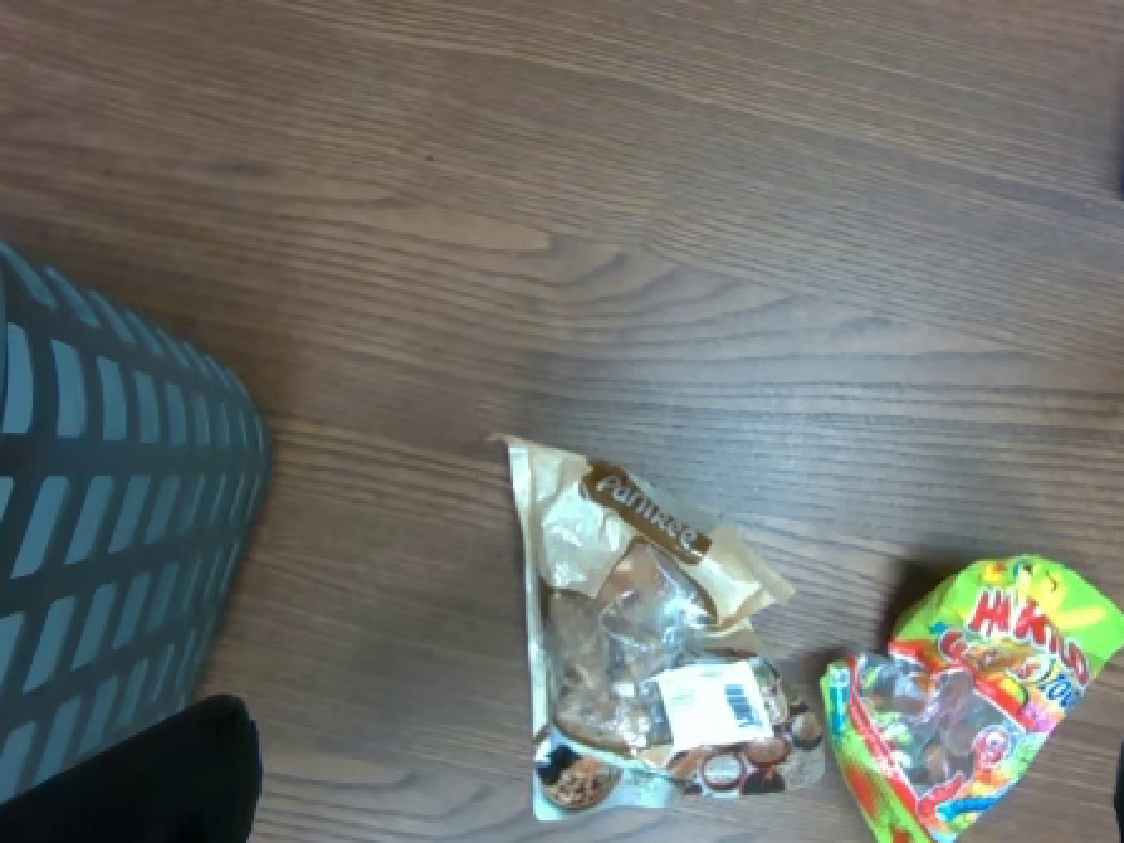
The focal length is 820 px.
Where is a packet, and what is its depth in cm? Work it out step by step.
Position in the image: (944, 713)
Edge pixels: (859, 798), (1059, 566)
Apparent size = √((1059 - 859)² + (798 - 566)²) = 306 px
Actual size ≈ 15.4 cm
Distance from the camera = focal length × actual size / apparent size = 820 × 15.4 / 306 = 41.3 cm
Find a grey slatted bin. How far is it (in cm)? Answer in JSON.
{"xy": [66, 436], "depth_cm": 21.0}
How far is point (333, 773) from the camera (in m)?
0.413
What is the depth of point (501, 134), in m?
0.424
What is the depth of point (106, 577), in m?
0.253
